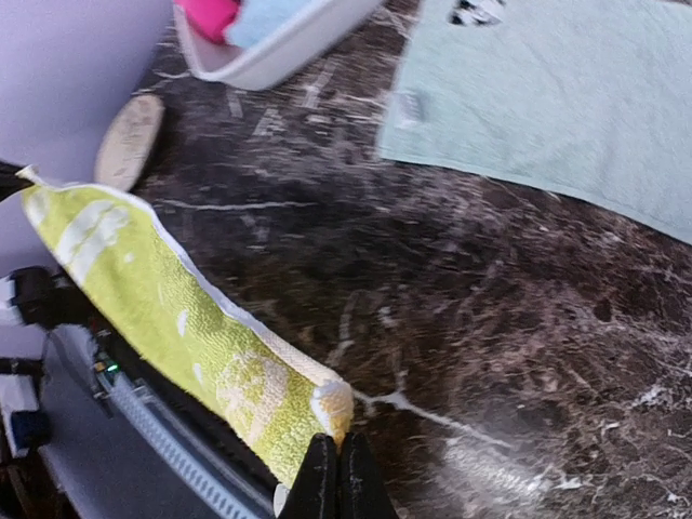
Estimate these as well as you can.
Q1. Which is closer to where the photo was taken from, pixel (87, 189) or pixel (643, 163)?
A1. pixel (643, 163)

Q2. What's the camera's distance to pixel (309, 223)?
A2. Approximately 35.9 cm.

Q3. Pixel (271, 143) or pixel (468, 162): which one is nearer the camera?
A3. Pixel (468, 162) sits closer.

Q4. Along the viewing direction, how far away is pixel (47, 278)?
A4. Somewhere near 45.1 cm.

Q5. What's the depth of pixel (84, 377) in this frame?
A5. Roughly 52.8 cm from the viewpoint.

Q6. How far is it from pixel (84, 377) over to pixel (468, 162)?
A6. approx 66.8 cm

